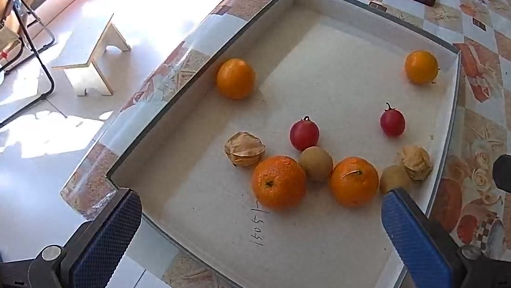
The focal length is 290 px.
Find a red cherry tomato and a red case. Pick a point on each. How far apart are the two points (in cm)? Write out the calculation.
Red cherry tomato: pixel (305, 133), depth ~ 21.4 cm
Red case: pixel (430, 2), depth ~ 34.4 cm
Difference across the image ~ 27.3 cm
Depth difference = 34.4 - 21.4 = 13.0 cm
Total distance = sqrt(difference across the image**2 + depth difference**2) = sqrt(27.3**2 + 13.0**2) = 30.2 cm
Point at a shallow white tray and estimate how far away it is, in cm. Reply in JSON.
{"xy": [326, 57], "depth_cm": 28.5}
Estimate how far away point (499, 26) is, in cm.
32.9
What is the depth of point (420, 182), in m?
0.202
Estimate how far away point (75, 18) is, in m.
1.288
